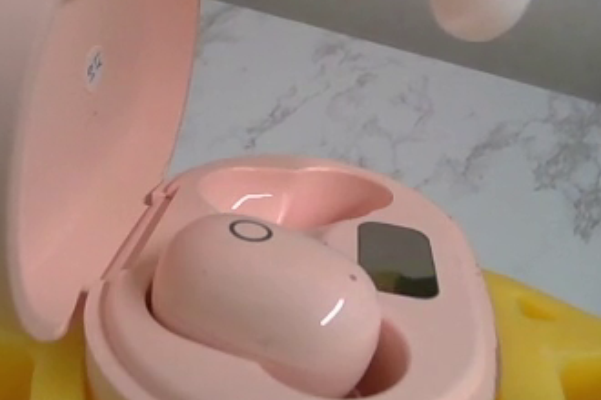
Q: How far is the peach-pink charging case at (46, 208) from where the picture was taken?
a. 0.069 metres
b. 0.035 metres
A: a.
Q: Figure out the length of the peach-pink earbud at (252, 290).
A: 0.020 metres.
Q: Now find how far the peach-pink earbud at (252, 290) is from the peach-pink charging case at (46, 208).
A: 0.024 metres.
